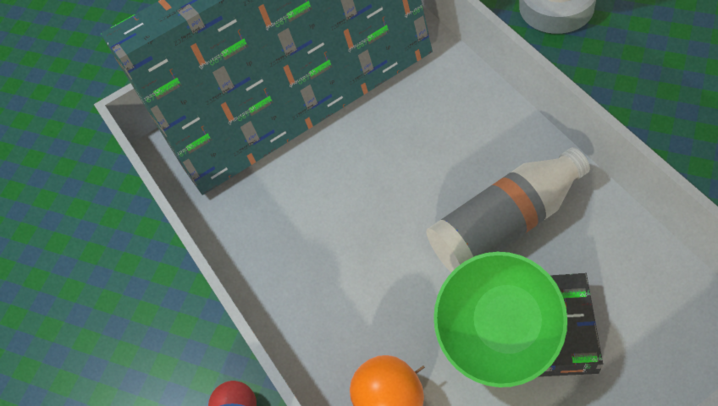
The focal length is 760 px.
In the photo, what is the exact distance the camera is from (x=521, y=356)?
66.0 centimetres

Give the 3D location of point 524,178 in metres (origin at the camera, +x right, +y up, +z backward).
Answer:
(0.157, 0.024, -0.722)

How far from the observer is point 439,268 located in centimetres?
74.7

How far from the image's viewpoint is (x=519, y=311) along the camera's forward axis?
26.40 inches

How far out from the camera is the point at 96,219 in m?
0.831

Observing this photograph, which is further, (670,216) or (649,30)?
(649,30)

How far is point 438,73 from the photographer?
87.1cm

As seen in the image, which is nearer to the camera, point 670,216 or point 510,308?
point 510,308

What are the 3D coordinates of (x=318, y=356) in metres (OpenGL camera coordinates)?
(-0.038, -0.144, -0.717)

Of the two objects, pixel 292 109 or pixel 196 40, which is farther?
pixel 292 109

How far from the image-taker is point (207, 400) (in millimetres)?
712

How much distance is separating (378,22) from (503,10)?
0.188 metres

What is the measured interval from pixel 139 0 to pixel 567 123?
57.4 centimetres

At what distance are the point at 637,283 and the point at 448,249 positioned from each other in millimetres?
182

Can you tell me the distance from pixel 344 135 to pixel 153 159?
0.217m

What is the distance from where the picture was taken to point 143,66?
691 millimetres

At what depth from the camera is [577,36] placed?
0.876 metres
